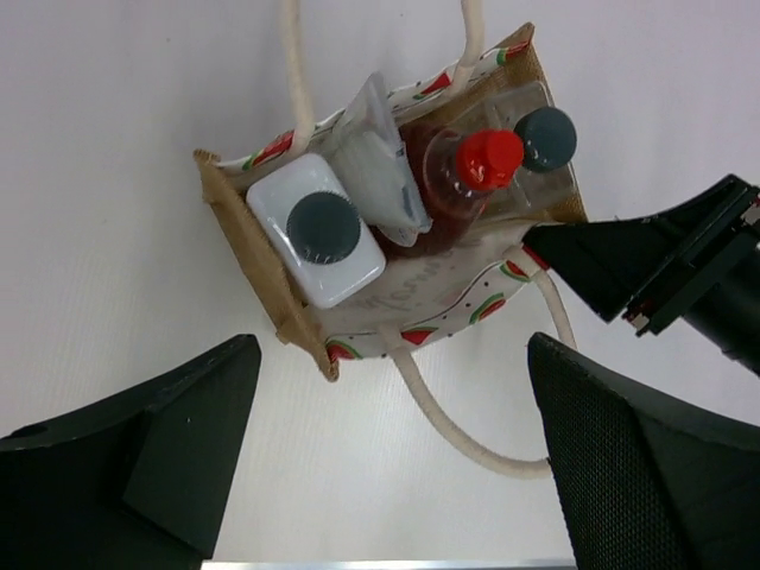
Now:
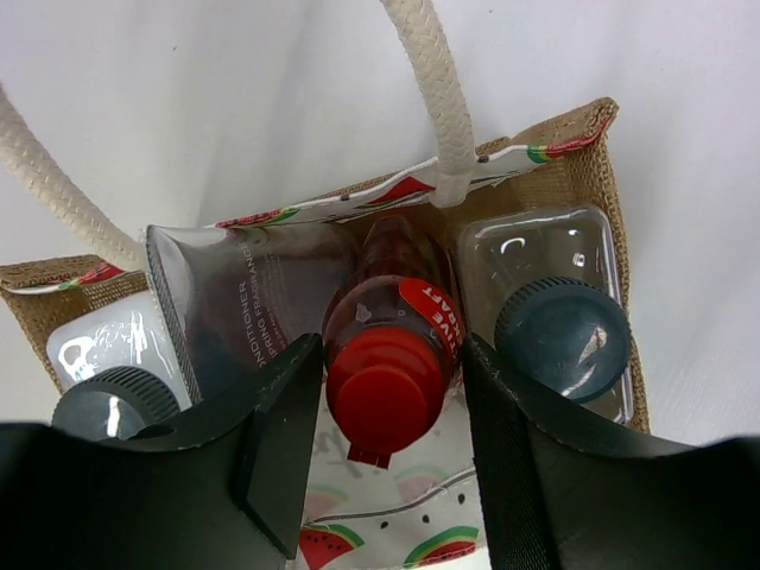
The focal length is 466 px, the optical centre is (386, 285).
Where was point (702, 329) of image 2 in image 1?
hidden
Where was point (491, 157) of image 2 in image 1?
[484, 56]
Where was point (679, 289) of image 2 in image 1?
hidden
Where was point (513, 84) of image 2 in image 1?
[421, 58]
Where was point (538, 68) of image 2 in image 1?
[434, 47]
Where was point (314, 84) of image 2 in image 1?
[285, 63]
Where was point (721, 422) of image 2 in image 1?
hidden
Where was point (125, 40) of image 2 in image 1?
[116, 33]
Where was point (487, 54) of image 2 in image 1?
[401, 38]
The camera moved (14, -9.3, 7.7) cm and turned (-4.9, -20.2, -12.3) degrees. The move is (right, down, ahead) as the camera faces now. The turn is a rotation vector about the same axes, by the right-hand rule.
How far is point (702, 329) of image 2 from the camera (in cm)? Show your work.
In image 1: hidden, so can't triangulate
Estimated depth ≈ 29.2 cm
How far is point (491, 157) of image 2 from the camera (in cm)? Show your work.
In image 1: (484, 56)
Lens distortion: small
Without the rotation = (484, 56) rotated by (4.9, 20.2, 12.3) degrees = (755, 9)
Disparity in x = 755 - 491 = 264 px
Pixels from centre = 755 - 386 = 369 px
Depth = (focal length * move right - pixels from centre * move ahead) / disparity = (466 * 14 - 369 * 7.7) / 264 = (6524 - 2841.3) / 264 = 3682.7 / 264 = 13.9 cm
